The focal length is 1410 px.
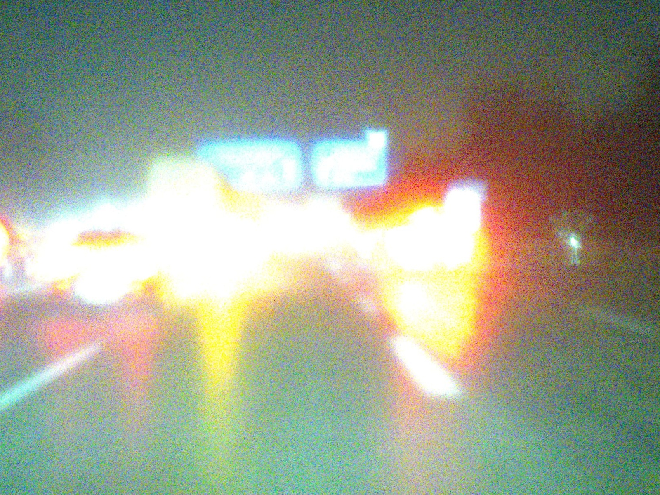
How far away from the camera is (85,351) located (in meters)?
16.5

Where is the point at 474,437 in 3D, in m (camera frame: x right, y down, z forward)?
(1.03, 1.35, 10.08)

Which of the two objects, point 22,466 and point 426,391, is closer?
point 22,466

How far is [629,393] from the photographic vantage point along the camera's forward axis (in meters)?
12.6

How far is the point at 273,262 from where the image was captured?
130 ft

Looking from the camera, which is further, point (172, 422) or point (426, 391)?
point (426, 391)

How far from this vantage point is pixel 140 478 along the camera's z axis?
8.49 meters

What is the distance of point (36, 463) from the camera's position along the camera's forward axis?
29.2 feet

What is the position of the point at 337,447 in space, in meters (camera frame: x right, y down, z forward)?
(0.05, 1.36, 9.71)

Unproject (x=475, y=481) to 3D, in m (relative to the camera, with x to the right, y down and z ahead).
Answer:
(0.86, 1.38, 8.41)

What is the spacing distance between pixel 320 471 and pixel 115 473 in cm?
126

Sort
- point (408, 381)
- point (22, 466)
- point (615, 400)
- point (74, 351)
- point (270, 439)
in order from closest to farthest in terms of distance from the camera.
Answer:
point (22, 466)
point (270, 439)
point (615, 400)
point (408, 381)
point (74, 351)

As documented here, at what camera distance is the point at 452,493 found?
8203 mm

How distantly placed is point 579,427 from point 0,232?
24.1 metres

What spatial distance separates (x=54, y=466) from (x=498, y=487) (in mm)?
2721

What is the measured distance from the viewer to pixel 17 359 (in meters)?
15.3

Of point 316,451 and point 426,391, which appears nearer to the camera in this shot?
point 316,451

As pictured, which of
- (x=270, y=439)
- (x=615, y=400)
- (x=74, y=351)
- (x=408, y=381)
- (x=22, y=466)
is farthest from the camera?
(x=74, y=351)

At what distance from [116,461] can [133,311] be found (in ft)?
41.4

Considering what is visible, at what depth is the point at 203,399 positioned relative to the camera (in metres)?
11.9

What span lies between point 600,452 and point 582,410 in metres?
2.22

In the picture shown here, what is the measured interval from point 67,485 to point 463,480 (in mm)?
2349

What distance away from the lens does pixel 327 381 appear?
1343 cm
